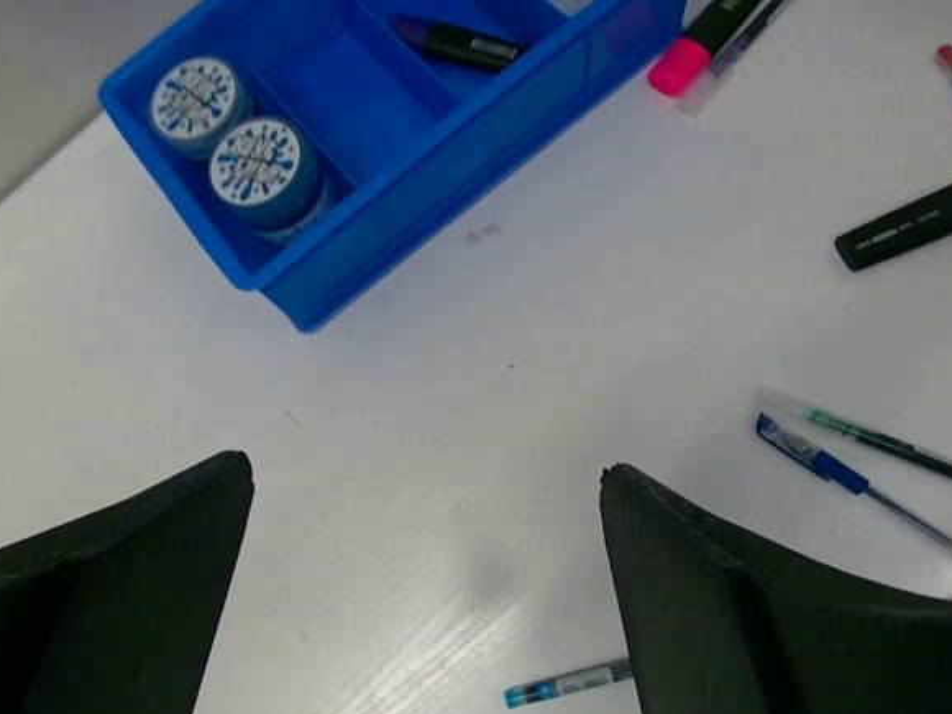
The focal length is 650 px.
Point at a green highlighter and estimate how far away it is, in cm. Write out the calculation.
Position in the image: (938, 214)
Edges: (902, 207), (918, 247)
Apparent size = √((918 − 902)² + (247 − 207)²) = 43 px
Real size ≈ 2.5 cm
Depth = focal length × real size / apparent size = 650 × 2.5 / 43 = 37.8 cm
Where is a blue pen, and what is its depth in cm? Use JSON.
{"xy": [793, 443], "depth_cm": 36.0}
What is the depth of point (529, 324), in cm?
41.0
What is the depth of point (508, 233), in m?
0.43
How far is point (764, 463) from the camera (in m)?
0.36
